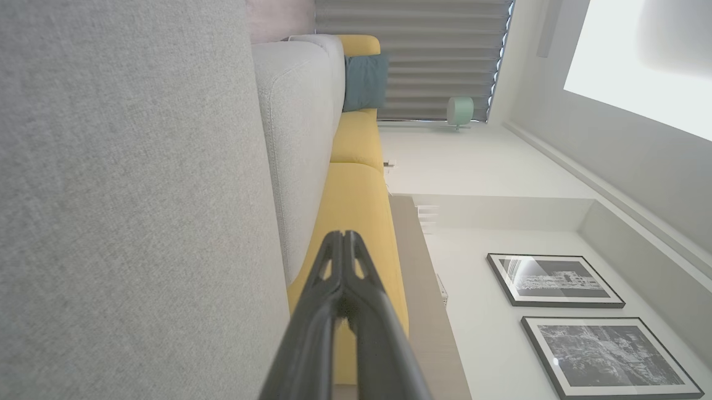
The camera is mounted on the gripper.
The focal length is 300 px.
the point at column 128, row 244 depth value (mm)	156
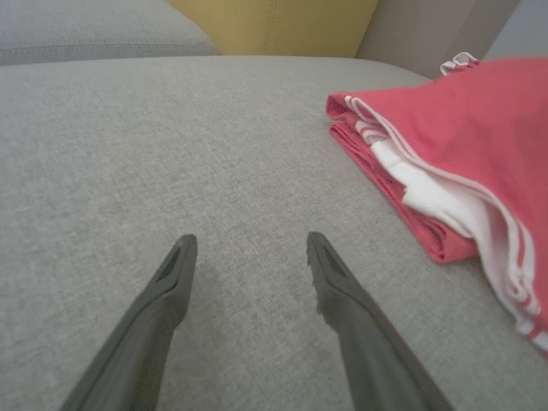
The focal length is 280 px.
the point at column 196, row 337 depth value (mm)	89
